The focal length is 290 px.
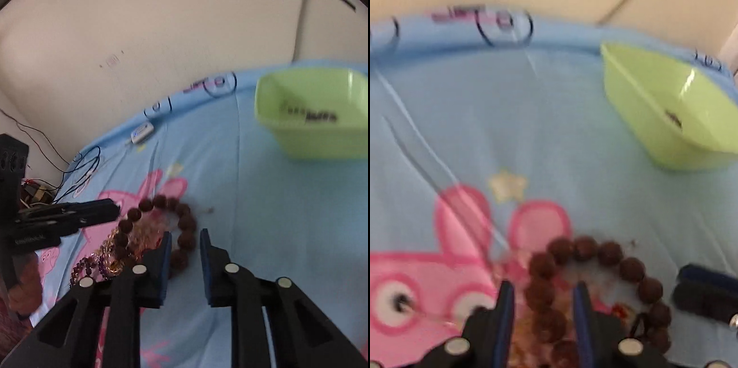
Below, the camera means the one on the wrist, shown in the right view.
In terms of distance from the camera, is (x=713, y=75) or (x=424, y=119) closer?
(x=424, y=119)

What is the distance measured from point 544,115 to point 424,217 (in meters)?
0.14

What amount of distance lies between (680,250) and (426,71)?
28.0 cm

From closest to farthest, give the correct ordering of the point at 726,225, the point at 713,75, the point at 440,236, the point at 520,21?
the point at 440,236 → the point at 726,225 → the point at 520,21 → the point at 713,75

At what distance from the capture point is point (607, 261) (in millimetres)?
178

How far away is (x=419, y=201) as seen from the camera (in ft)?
0.56

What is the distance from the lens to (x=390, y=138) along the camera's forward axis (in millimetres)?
197

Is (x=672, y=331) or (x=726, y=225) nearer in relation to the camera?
(x=672, y=331)

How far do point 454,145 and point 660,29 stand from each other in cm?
43.7

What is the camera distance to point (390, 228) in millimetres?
155

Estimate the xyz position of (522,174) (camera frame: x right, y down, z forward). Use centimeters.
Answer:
(-2.2, -0.7, 21.0)

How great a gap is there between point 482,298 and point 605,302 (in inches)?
2.91

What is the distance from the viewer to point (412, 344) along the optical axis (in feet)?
0.39

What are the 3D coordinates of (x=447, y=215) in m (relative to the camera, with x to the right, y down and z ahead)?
(-0.066, 0.018, 0.172)

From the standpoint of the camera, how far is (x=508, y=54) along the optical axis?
30.7 centimetres

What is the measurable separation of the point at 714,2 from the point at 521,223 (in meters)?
0.58

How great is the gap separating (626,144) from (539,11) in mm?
220

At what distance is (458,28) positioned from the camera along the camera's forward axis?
269 millimetres

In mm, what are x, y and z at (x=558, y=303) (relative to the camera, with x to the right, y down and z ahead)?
(3, 66, 153)

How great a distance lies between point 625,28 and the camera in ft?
1.38

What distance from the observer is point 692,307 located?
14.1 cm

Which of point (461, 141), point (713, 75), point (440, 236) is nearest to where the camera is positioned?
point (440, 236)

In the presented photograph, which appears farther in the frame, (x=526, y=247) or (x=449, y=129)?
(x=449, y=129)
